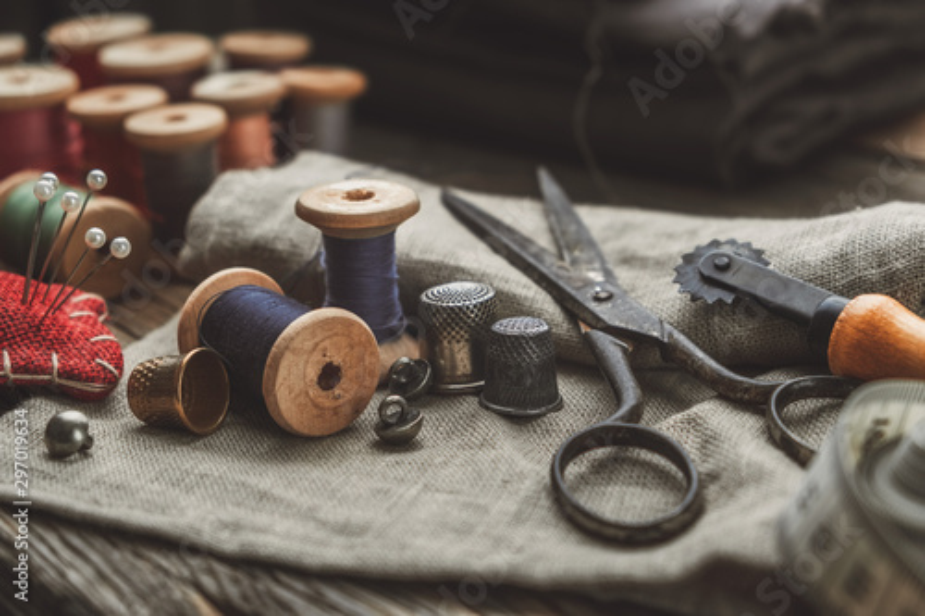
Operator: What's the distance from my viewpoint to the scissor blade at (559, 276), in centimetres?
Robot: Depth: 40.3 cm.
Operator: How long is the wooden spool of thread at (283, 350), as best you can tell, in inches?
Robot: Maybe 2.0 in.
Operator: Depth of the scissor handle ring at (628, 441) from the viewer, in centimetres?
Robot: It's roughly 34.8 cm from the lens.
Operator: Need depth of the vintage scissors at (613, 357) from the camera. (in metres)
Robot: 0.371 m.
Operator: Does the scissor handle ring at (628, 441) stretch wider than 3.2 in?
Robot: No
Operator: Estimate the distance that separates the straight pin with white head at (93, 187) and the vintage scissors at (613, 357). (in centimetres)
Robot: That's roughly 13.9 cm.
